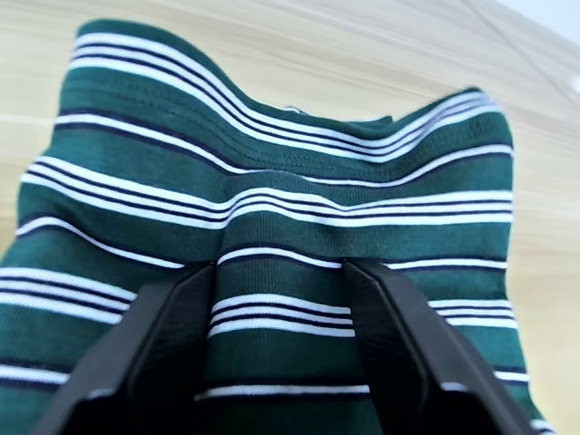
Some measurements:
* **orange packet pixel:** Can't see any orange packet
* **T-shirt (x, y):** x=291, y=182
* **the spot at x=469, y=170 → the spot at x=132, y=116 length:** 12.0 cm
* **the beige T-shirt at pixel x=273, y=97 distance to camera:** Not in the image
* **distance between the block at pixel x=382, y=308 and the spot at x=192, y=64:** Block not found
